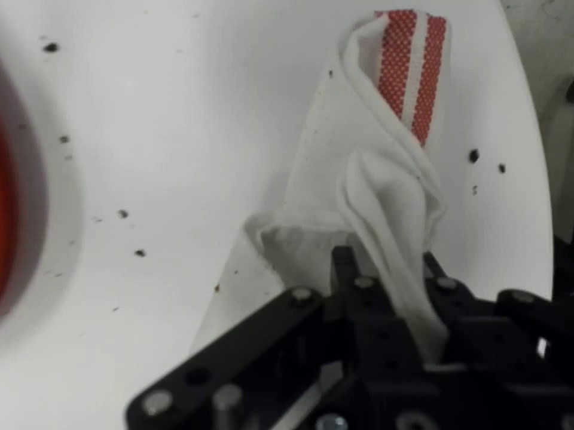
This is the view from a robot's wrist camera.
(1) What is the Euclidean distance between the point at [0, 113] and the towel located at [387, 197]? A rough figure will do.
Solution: 19 centimetres
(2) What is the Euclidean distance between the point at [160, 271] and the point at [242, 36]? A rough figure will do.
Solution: 13 centimetres
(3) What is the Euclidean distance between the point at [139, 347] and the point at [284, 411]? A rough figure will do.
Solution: 18 centimetres
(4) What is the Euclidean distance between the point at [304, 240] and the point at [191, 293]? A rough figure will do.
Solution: 11 centimetres
